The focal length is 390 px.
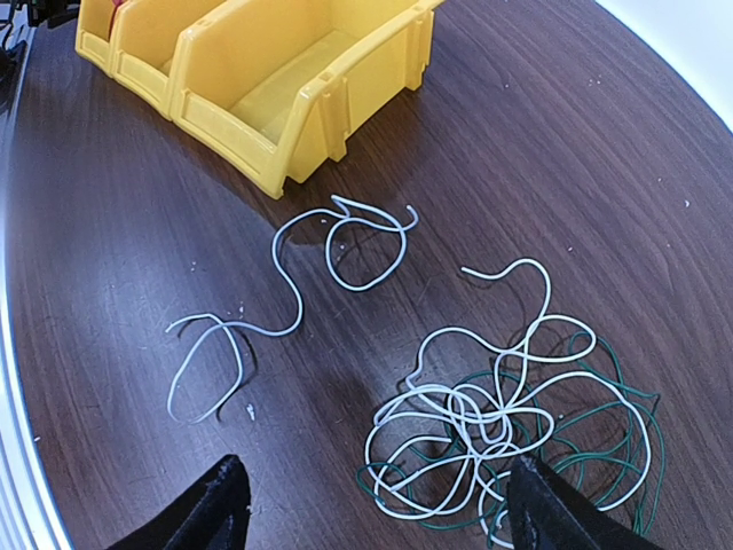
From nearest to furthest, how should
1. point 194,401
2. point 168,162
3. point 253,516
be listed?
point 253,516, point 194,401, point 168,162

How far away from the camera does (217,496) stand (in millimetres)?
73

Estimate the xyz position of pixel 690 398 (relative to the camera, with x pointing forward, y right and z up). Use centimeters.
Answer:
(19.4, 21.8, -8.6)

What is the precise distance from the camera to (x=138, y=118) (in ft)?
0.942

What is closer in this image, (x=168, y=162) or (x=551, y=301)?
(x=551, y=301)

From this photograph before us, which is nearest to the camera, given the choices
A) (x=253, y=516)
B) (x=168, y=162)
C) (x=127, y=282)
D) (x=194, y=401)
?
(x=253, y=516)

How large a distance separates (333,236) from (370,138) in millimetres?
81

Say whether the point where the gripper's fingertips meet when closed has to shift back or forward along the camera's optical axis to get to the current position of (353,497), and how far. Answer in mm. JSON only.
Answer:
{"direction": "forward", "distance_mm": 95}

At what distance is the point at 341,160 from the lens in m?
0.260

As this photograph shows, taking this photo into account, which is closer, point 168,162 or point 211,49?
point 211,49

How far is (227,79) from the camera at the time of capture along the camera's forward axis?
252 millimetres

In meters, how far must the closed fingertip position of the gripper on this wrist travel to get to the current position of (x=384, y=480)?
0.114

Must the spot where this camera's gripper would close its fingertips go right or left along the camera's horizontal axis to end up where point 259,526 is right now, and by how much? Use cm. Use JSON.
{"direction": "left", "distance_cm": 6.5}

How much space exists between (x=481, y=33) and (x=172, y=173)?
0.983 feet

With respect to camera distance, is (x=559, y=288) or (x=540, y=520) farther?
(x=559, y=288)

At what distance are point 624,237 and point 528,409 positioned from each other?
15.6 cm

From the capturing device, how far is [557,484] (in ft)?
0.234

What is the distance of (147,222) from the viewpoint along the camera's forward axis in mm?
249

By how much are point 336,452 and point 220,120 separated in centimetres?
21.2

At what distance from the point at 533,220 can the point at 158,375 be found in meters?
0.261

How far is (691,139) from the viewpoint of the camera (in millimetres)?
269

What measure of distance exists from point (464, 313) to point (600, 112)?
0.222m

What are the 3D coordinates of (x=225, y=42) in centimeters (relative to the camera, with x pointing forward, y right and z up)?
(22.7, -10.3, 16.1)

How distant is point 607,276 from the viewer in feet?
0.742

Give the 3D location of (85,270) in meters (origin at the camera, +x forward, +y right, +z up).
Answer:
(0.238, -0.216, 0.001)

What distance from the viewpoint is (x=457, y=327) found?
219 mm

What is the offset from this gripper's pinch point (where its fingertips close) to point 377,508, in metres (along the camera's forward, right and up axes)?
(0.093, 0.001, -0.073)
